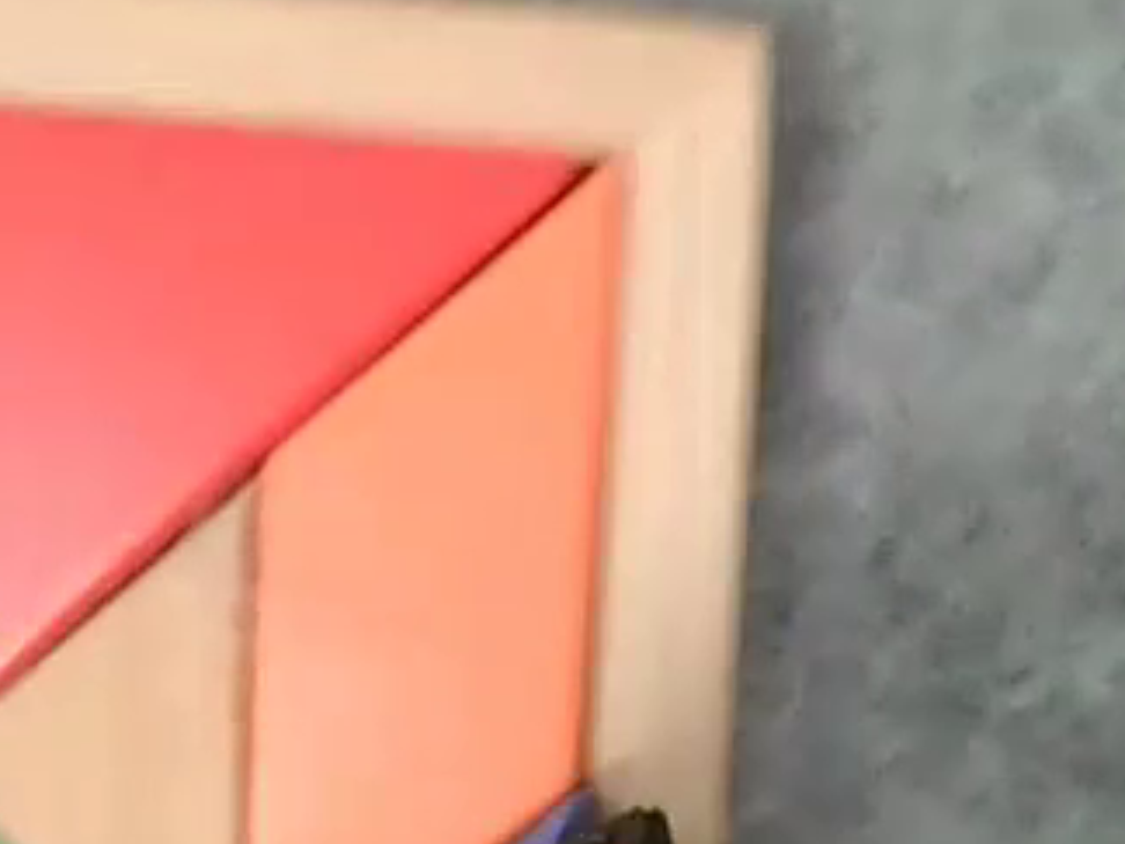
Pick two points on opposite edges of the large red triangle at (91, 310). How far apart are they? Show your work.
Physical size ≈ 3.7 cm
Edge pixels: (67, 620), (106, 118)
Apparent size = √((106 - 67)² + (620 - 118)²) = 504 px
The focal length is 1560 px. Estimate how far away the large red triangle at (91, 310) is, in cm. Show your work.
Distance from the camera = focal length × physical size / apparent size = 1560 × 3.7 / 504 = 11.5 cm
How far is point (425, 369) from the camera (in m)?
0.117
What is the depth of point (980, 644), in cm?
13.0
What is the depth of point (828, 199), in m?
0.124
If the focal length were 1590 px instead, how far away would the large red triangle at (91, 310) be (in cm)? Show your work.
Distance from the camera = focal length × physical size / apparent size = 1590 × 3.7 / 504 = 11.7 cm
